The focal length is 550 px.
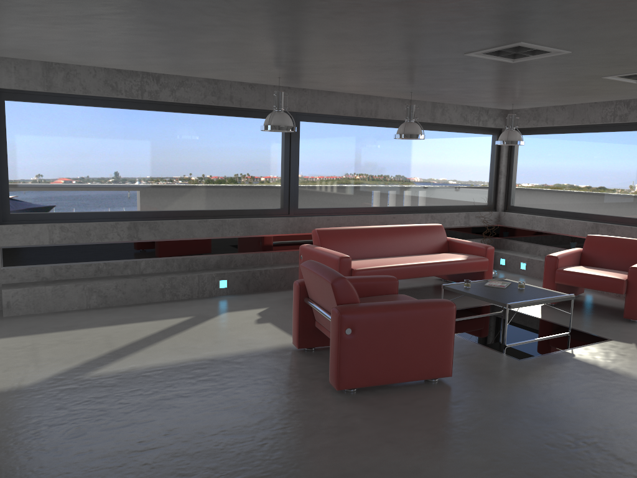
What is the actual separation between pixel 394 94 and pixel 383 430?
182 inches

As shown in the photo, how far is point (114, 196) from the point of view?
6846mm

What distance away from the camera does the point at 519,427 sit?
3767 millimetres

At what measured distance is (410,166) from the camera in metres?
9.08

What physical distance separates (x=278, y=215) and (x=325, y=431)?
462 cm

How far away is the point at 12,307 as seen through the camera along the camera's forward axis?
19.8 feet

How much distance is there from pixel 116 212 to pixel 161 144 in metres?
1.03

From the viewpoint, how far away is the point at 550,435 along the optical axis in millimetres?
3654

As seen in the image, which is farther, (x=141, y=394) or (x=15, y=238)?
(x=15, y=238)

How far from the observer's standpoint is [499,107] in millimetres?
8143

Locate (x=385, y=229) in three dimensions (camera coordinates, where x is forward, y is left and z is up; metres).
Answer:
(7.84, -0.95, 0.13)

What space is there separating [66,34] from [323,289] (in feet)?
9.01

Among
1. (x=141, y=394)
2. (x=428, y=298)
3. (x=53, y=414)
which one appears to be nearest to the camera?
(x=53, y=414)

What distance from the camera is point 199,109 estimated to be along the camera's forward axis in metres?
7.17

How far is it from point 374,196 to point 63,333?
505 cm

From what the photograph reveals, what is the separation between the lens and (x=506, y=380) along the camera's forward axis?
4588mm

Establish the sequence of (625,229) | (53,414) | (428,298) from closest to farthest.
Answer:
(53,414) < (428,298) < (625,229)

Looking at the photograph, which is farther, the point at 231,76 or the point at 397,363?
the point at 231,76

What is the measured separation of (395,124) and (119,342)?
5467mm

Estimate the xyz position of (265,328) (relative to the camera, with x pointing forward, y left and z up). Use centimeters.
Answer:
(583, 56, -95)

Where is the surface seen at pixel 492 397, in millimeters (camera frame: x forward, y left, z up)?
(4246, -1343, -1219)

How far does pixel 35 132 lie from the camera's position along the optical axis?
632 centimetres

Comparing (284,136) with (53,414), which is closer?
(53,414)
